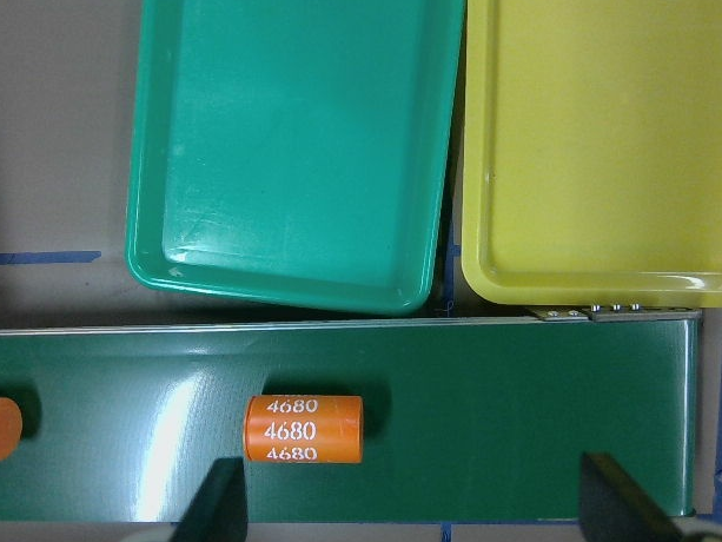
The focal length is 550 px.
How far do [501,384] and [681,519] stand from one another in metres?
0.166

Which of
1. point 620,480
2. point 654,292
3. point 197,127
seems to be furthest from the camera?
point 197,127

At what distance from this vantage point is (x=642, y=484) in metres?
0.400

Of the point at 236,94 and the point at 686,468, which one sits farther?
the point at 236,94

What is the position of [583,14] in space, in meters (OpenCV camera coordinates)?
(0.179, -0.206, 0.437)

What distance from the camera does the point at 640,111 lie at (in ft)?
1.450

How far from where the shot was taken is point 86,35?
46.3cm

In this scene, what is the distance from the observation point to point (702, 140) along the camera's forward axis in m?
0.441

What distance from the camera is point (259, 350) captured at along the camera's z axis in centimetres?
40.9

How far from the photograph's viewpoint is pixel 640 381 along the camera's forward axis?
39.4cm

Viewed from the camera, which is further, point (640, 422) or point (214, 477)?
point (640, 422)

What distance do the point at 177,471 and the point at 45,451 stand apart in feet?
0.342

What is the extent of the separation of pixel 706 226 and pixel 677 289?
6.2cm

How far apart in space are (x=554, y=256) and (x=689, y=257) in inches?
4.39

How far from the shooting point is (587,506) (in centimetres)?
14.0

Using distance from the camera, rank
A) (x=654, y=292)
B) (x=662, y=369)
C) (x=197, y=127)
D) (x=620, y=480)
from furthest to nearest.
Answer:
1. (x=197, y=127)
2. (x=654, y=292)
3. (x=662, y=369)
4. (x=620, y=480)

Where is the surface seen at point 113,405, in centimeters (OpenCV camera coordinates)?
(-18.8, 10.2, 41.8)

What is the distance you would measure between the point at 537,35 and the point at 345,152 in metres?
0.181

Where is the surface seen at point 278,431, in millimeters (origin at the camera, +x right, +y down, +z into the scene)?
(-57, 112, 383)

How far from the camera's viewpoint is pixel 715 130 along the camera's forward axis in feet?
1.442

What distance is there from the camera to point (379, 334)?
40.2 cm

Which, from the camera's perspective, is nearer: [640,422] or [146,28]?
[640,422]

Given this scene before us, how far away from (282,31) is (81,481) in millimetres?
391
